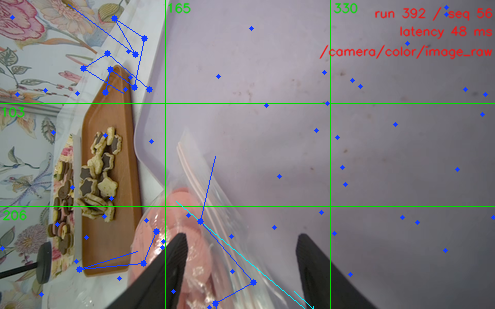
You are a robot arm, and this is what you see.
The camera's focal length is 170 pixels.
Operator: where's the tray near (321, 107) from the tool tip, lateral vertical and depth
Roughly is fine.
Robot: 0.05 m to the right, 0.06 m up and 0.05 m forward.
